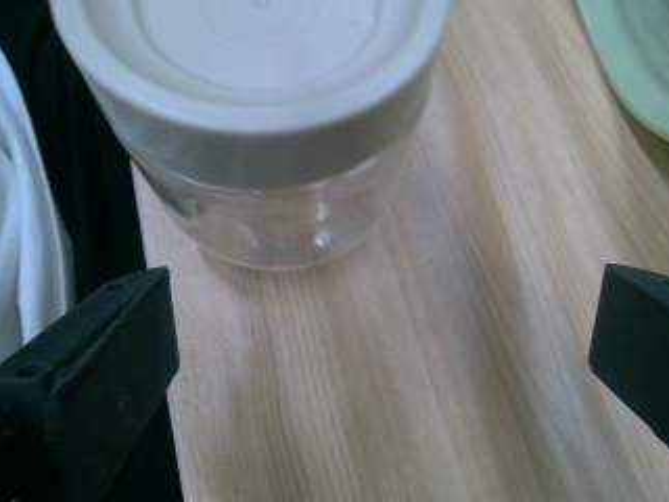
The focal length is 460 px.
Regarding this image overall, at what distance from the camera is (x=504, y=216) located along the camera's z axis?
0.171 meters

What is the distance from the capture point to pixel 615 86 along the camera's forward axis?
193 mm

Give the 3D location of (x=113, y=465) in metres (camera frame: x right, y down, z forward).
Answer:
(-0.034, 0.033, 0.069)

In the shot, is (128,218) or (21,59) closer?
(128,218)

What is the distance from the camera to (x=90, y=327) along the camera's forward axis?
0.219 ft

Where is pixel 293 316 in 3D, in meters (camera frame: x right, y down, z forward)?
(-0.014, 0.022, 0.153)

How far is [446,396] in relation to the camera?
0.479 feet

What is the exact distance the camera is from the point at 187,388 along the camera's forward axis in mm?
143

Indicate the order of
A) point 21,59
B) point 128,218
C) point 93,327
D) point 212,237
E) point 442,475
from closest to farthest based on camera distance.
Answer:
point 93,327 → point 442,475 → point 212,237 → point 128,218 → point 21,59

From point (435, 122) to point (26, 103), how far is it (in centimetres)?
19.2

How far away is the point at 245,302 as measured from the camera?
6.05 inches

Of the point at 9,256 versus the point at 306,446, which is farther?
the point at 9,256

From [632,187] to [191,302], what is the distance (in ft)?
0.571

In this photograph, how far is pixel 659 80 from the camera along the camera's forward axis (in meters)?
0.193

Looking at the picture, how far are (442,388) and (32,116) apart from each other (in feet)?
0.719

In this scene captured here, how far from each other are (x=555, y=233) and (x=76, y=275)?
19.1cm

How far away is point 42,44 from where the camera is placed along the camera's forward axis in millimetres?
234

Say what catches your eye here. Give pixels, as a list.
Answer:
- jar (262, 103)
